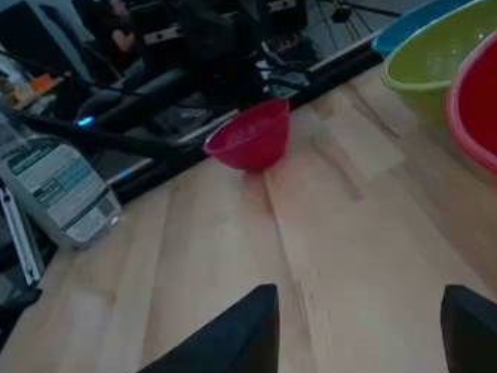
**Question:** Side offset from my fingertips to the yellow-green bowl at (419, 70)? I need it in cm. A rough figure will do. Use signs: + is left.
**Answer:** -9

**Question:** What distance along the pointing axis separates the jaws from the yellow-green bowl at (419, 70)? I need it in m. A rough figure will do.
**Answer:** 0.38

